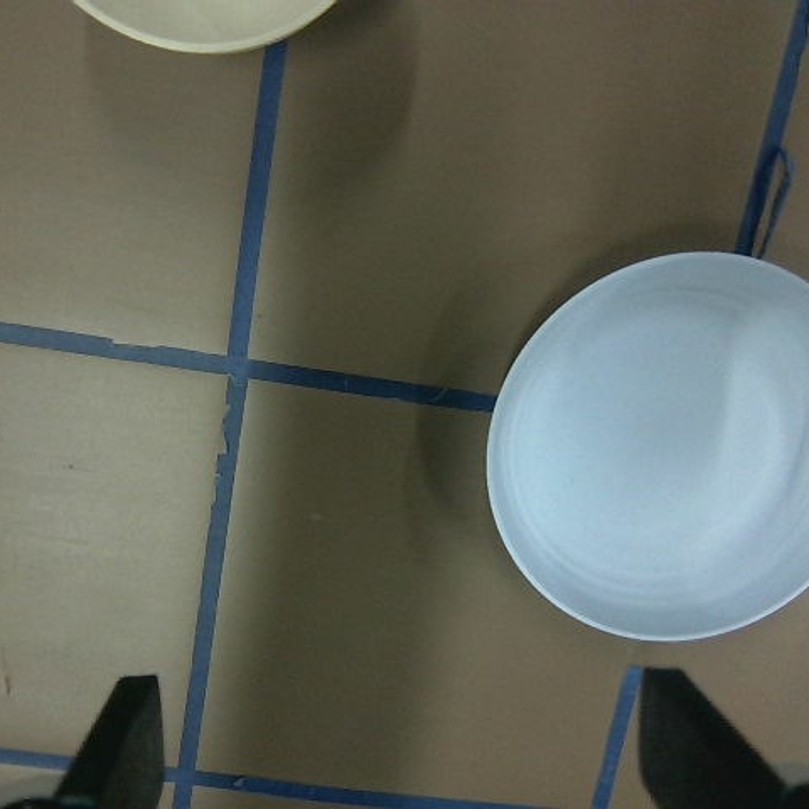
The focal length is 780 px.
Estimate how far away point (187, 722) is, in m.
0.439
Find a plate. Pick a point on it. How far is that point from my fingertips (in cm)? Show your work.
Where the fingertips would meet: at (395, 687), depth ≈ 16.0 cm
Plate: at (676, 445), depth ≈ 41.5 cm
Forward = object depth − fingertip depth = 41.5 − 16.0 = 25.5 cm
Right of the fingertips ≈ 16.9 cm
Down from the fingertips ≈ -3.7 cm
Distance = √(forward² + right² + down²) = √(25.5² + 16.9² + (-3.7)²) = 30.8 cm
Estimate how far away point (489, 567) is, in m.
0.427
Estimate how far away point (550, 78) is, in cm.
37.4
